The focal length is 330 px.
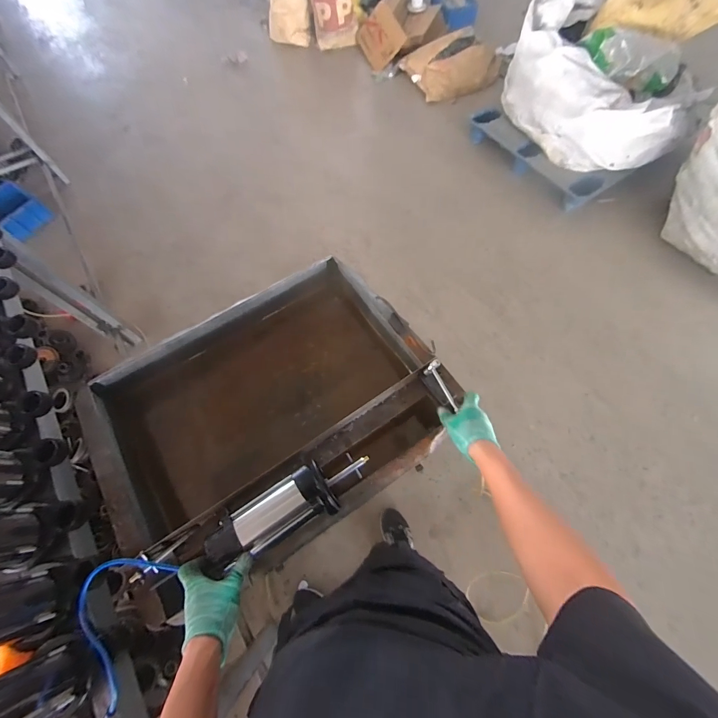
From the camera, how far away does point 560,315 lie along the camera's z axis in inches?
65.39

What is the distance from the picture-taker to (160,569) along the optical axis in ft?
2.00

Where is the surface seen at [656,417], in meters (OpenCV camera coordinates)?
(1.234, 0.241, 1.378)

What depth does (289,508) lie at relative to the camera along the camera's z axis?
601 mm

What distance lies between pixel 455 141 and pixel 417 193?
1.486 ft

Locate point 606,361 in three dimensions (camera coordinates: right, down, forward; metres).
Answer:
(1.116, 0.012, 1.502)

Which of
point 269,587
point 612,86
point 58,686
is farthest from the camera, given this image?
point 612,86

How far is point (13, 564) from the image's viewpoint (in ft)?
2.00

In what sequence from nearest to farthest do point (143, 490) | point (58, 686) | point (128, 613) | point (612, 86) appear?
point (58, 686)
point (128, 613)
point (143, 490)
point (612, 86)

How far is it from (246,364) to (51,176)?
6.641 ft

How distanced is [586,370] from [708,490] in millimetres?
594

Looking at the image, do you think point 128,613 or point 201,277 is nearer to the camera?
point 128,613

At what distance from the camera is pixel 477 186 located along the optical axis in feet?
6.85

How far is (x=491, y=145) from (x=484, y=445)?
2.21 metres

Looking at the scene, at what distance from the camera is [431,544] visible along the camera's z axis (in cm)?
131.9

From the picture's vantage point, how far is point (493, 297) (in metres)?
1.73

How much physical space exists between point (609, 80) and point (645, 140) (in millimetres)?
369

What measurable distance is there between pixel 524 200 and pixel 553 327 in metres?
0.89

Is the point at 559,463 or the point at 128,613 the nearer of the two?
the point at 128,613

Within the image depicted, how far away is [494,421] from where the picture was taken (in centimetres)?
155.2

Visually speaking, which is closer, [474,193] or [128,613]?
[128,613]

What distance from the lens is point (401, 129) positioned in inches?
91.74

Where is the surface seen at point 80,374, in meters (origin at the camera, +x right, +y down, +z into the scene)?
(-1.382, 0.077, 1.649)
